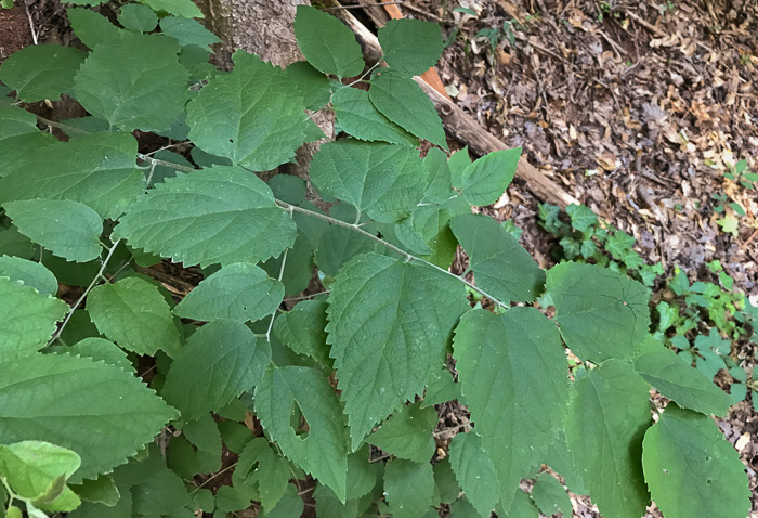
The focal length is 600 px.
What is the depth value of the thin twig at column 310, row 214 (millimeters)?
419 millimeters
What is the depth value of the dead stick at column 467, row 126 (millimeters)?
927 millimeters
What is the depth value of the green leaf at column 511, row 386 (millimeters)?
359 millimeters
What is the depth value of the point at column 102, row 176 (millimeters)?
409 millimeters
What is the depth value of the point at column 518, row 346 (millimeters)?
373 millimeters
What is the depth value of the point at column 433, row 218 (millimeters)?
463 millimeters
